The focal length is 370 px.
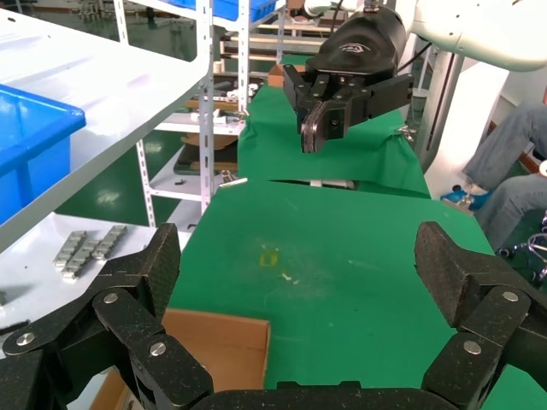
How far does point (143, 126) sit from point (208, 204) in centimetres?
37.4

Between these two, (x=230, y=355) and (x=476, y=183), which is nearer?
(x=230, y=355)

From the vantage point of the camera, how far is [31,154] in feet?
0.988

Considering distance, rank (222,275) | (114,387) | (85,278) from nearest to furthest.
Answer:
(114,387) < (222,275) < (85,278)

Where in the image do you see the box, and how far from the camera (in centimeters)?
(225, 342), 52.9 centimeters

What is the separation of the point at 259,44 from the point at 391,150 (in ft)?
5.823

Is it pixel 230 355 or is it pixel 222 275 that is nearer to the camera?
pixel 230 355

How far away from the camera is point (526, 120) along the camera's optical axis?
5.657 ft

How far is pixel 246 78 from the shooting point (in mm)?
1495

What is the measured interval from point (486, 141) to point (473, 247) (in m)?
1.354

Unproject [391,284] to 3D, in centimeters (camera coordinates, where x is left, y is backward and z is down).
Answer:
(-21.1, -66.4, 14.3)

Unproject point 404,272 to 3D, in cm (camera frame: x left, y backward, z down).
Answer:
(-24.5, -69.4, 12.6)

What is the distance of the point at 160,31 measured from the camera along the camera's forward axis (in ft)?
16.100

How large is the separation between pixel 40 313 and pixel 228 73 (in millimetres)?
2134

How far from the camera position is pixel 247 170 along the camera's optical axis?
1542mm

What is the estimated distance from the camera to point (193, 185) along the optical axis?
195.0 cm

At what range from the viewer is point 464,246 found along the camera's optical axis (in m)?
0.773

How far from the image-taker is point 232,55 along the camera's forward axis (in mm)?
2625
